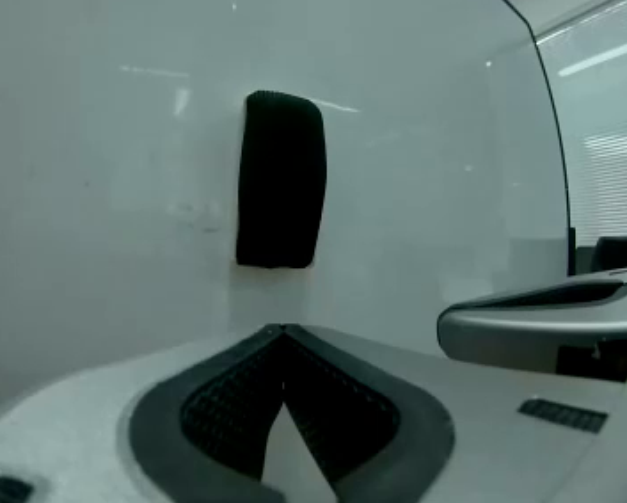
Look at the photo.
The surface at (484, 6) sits 13.5 in from the camera.
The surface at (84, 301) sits 5.2 in from the camera.
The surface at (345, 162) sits 8.2 in from the camera.
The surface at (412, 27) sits 9.6 in from the camera.
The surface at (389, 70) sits 8.9 in from the camera.
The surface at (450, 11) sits 11.2 in from the camera.
